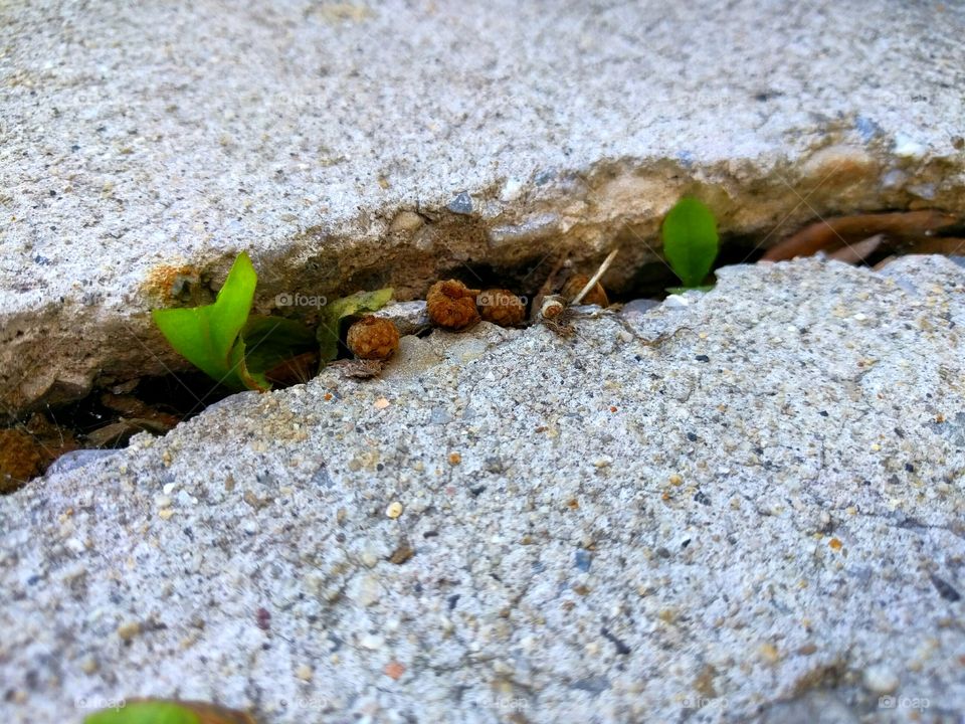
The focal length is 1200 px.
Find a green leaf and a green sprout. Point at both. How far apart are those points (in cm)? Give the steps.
Green leaf: at (216, 328), depth ≈ 21.9 cm
Green sprout: at (255, 334), depth ≈ 23.8 cm
Offset across the image ≈ 0.4 cm
Depth offset = 23.8 - 21.9 = 1.9 cm
Distance = √(offset across the image² + depth offset²) = √(0.4² + 1.9²) = 1.9 cm
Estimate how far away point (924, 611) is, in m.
0.19
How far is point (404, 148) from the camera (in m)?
0.26
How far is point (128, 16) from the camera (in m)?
0.28
